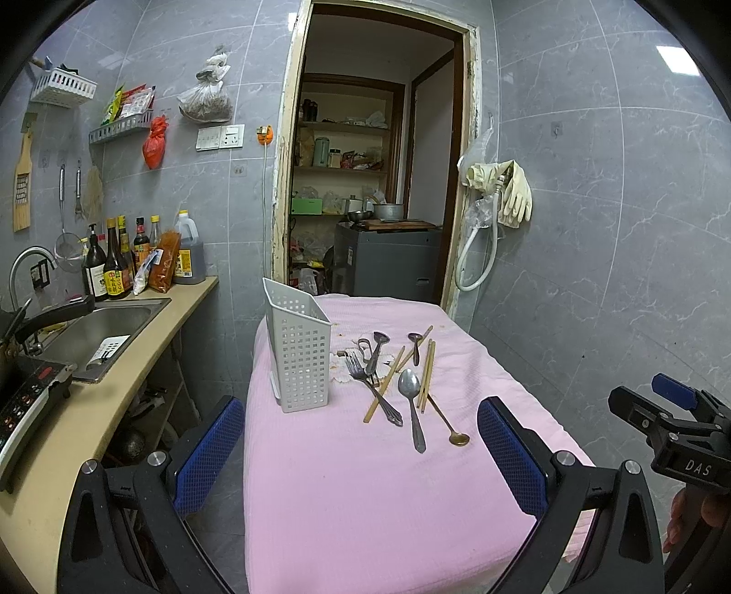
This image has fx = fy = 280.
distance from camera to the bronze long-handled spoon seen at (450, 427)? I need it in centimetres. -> 37.2 cm
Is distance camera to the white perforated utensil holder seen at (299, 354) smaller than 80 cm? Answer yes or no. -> yes
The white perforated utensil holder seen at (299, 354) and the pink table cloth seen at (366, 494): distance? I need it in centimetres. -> 18.8 cm
